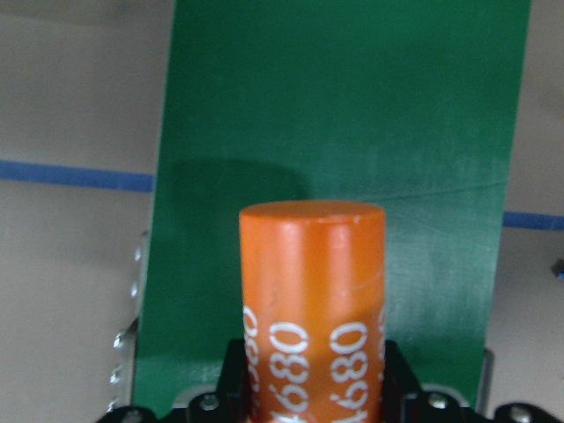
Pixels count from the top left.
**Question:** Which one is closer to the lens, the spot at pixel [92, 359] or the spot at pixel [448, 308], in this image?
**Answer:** The spot at pixel [448, 308].

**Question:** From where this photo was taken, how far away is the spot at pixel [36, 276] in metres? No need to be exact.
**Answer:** 0.22 meters.

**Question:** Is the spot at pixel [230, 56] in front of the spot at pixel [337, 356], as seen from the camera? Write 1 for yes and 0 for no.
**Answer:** 0

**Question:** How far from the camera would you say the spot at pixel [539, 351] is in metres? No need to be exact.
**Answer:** 0.27 meters.

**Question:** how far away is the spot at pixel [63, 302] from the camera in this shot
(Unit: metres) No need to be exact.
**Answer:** 0.23 meters.

